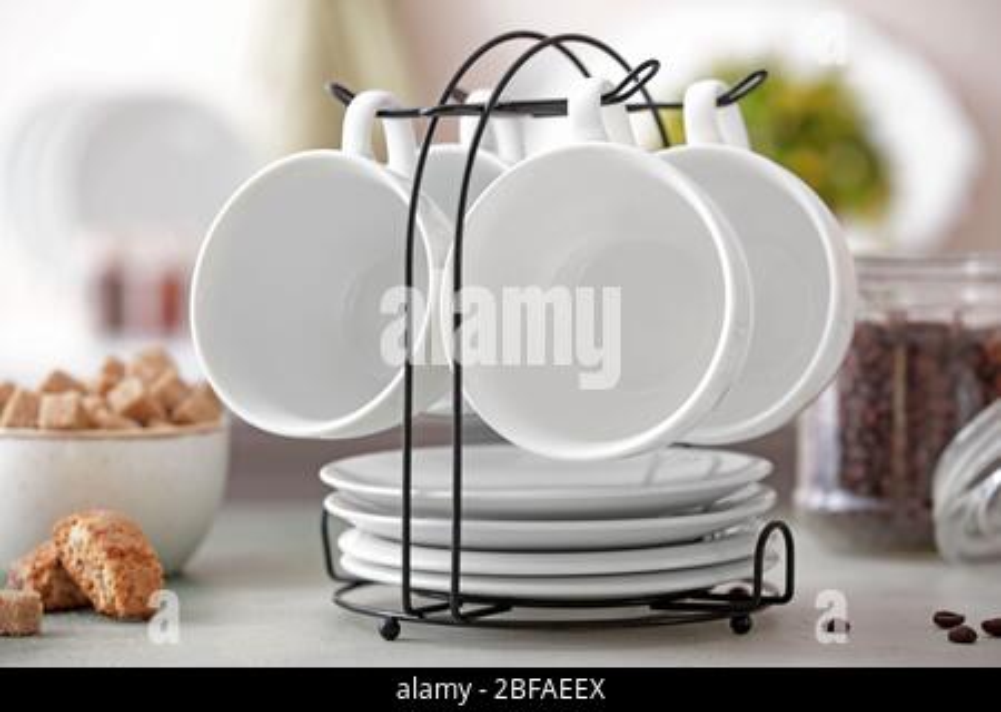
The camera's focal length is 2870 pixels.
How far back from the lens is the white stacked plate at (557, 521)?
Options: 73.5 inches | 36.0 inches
36.0 inches

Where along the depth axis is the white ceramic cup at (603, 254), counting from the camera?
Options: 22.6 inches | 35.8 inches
35.8 inches

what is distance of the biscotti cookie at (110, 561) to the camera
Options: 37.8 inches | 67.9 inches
37.8 inches

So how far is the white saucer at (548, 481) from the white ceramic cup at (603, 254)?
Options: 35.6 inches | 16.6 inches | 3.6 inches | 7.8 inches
3.6 inches

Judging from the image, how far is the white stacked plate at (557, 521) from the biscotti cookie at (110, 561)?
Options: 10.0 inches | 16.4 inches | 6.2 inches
6.2 inches

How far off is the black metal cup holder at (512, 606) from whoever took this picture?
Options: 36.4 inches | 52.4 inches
36.4 inches

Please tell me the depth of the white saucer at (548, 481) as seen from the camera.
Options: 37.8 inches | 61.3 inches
37.8 inches

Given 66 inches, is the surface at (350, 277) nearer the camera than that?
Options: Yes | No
Yes

